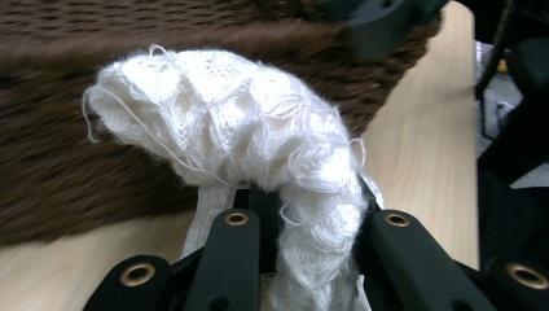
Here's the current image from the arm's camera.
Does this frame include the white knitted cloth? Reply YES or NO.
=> YES
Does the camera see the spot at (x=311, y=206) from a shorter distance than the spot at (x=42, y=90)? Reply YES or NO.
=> YES
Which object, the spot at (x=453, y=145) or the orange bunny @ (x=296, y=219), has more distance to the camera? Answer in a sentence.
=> I don't see any orange bunny in this image.
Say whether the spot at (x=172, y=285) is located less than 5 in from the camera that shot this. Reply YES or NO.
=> YES
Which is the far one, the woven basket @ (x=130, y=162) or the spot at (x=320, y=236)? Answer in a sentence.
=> My answer is the woven basket @ (x=130, y=162).
